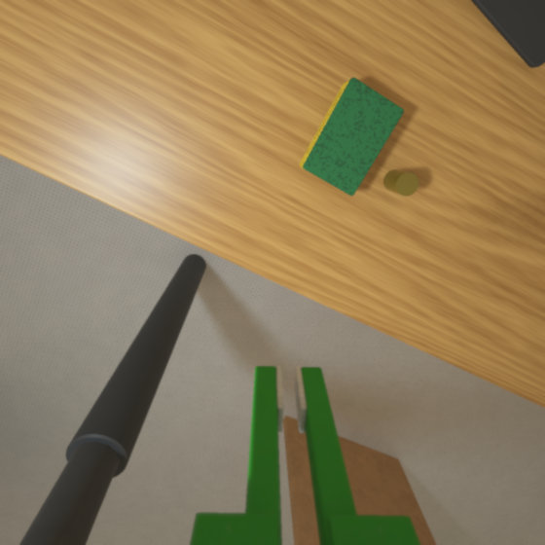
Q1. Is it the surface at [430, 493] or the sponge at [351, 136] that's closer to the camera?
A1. sponge at [351, 136]

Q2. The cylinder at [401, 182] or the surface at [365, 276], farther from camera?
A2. surface at [365, 276]

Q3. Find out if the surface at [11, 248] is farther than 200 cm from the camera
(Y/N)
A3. N

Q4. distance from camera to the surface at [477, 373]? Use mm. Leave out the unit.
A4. 534

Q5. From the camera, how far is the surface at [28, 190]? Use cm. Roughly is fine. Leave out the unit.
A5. 126

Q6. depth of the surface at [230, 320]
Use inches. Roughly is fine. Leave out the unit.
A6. 57

